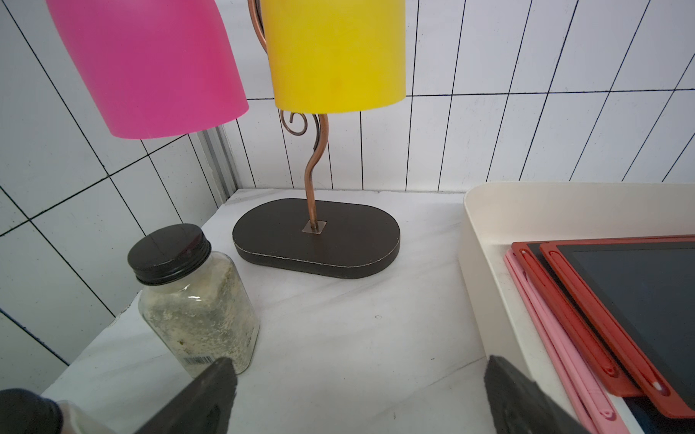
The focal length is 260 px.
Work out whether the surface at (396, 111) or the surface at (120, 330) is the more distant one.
The surface at (396, 111).
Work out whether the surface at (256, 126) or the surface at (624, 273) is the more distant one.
The surface at (256, 126).
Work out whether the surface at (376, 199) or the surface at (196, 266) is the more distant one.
The surface at (376, 199).
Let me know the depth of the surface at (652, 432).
Approx. 5.9 in.
